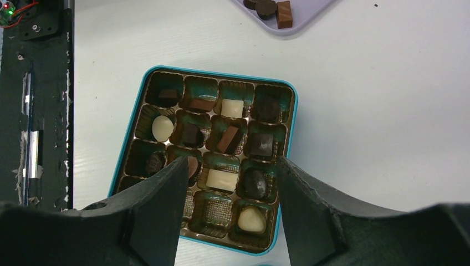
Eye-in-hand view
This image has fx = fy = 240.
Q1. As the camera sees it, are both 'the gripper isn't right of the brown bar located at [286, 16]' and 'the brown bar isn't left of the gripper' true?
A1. yes

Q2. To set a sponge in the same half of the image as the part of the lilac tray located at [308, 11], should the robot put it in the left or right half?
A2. right

